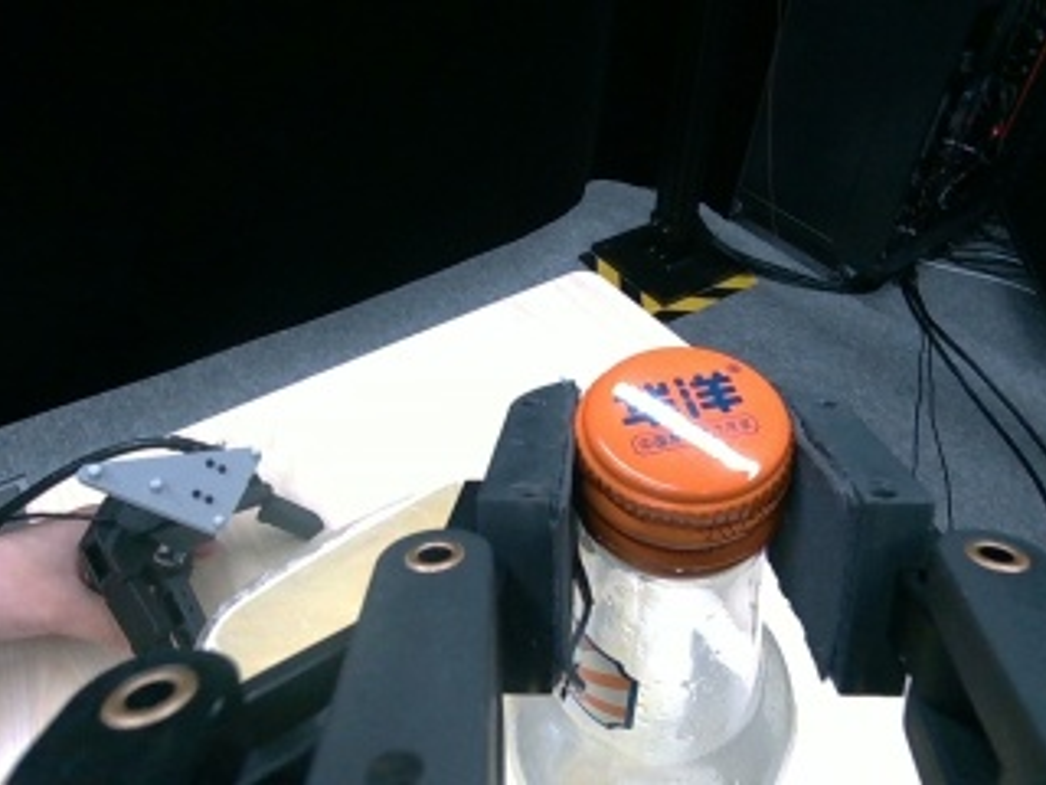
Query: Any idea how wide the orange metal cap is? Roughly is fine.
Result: 1 inch
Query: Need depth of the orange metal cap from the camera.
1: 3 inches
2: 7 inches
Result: 1
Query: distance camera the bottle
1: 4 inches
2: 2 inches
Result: 1
